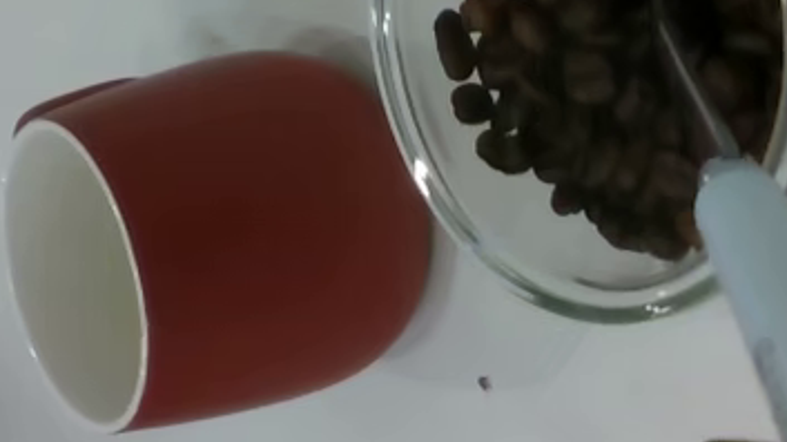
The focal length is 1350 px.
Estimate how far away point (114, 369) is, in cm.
35.7
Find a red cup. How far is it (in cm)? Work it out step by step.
Position in the image: (219, 224)
Edges: (178, 69), (255, 404)
Apparent size = √((255 - 178)² + (404 - 69)²) = 344 px
Physical size ≈ 8.7 cm
Depth = focal length × physical size / apparent size = 1350 × 8.7 / 344 = 34.1 cm
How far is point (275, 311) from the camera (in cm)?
32.0
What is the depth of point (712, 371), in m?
0.292
